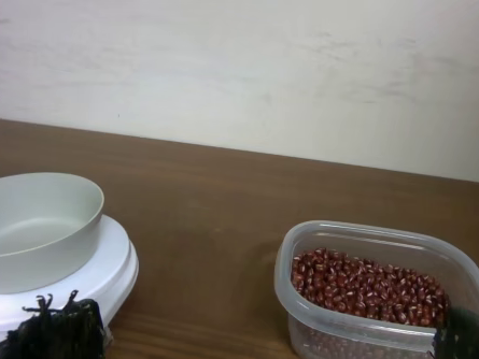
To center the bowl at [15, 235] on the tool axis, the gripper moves 0.23 m to the left and 0.09 m down.
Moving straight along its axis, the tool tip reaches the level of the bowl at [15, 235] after 0.19 m.
